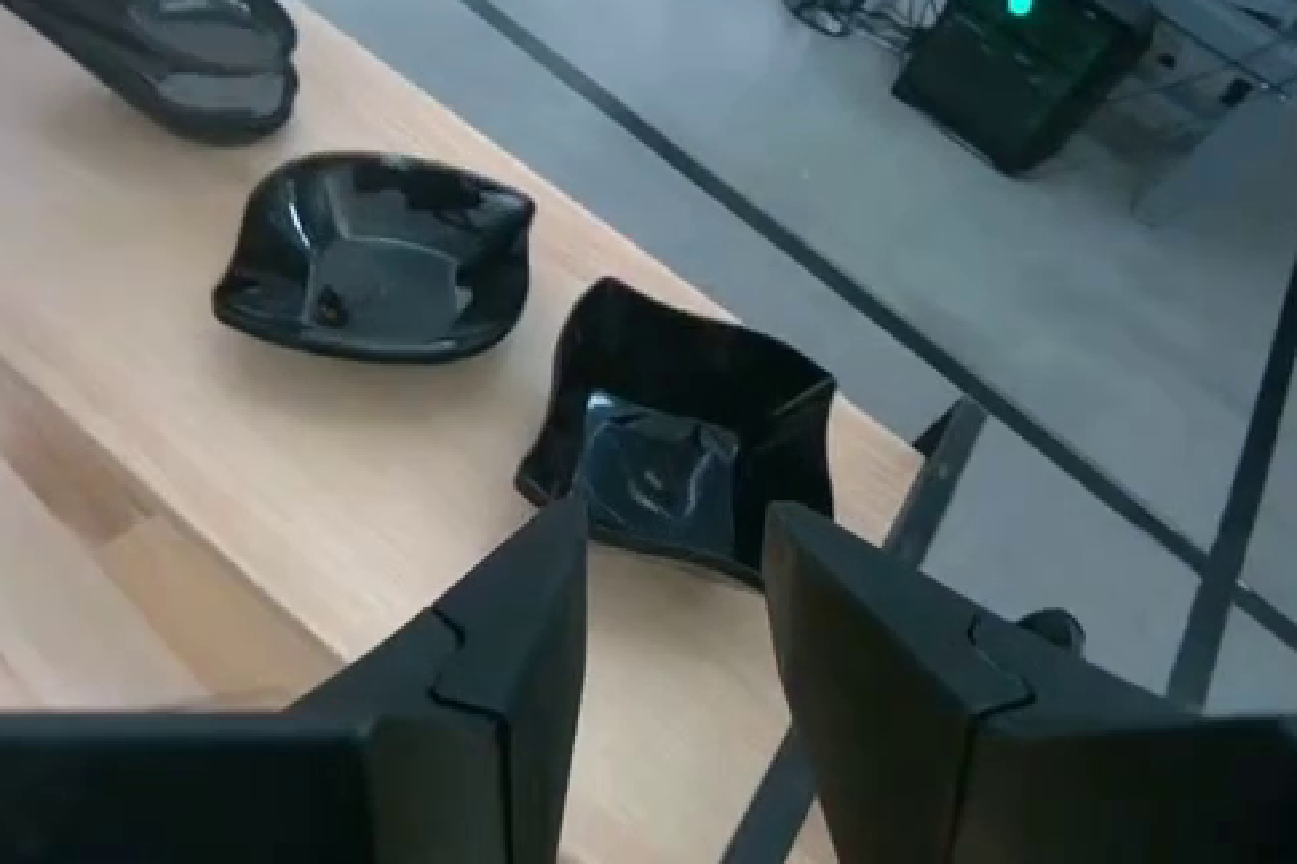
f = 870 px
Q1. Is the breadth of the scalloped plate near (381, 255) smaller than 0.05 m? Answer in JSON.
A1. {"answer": false}

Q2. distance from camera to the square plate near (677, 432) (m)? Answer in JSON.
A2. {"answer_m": 0.257}

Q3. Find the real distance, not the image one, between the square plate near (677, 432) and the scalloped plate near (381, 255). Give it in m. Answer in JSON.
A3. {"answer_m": 0.110}

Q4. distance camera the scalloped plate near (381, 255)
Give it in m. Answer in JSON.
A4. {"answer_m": 0.277}

